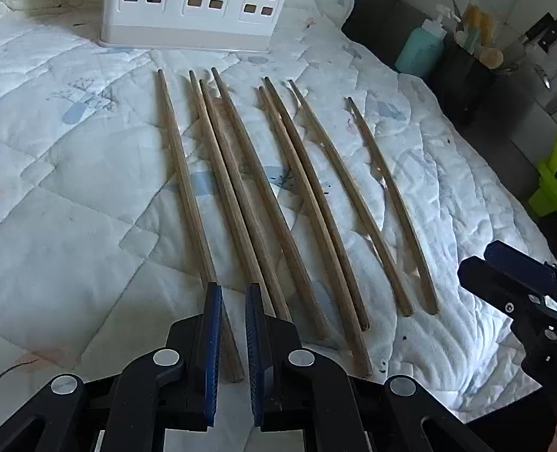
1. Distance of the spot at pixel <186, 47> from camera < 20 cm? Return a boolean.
false
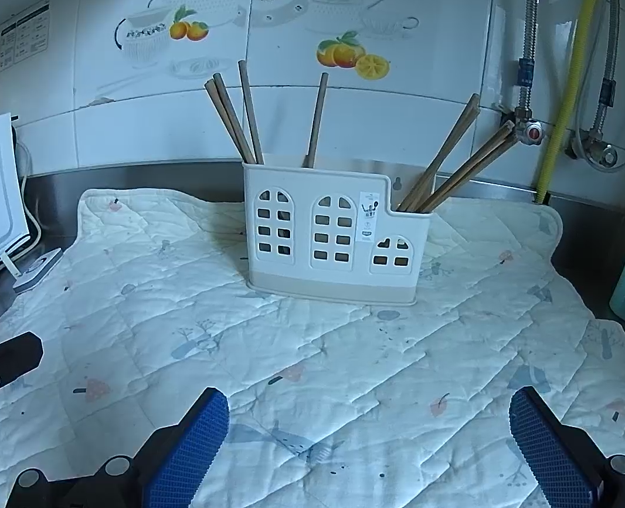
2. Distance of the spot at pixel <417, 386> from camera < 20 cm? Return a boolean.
false
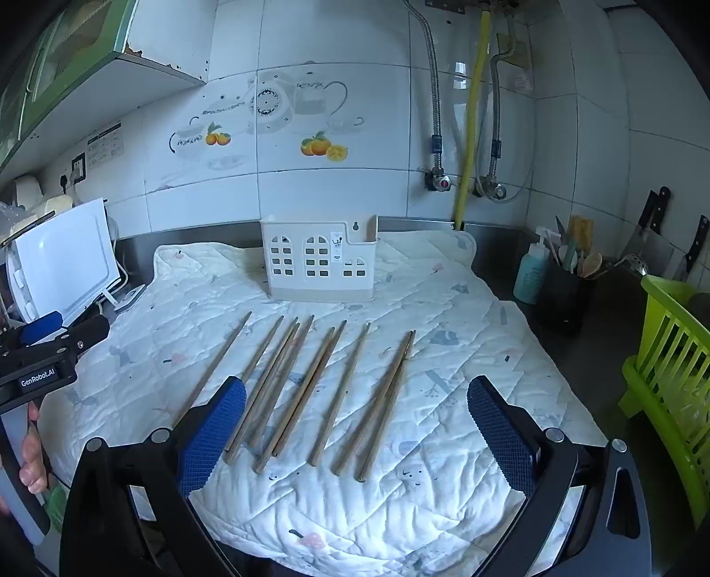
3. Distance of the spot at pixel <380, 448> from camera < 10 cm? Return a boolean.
false
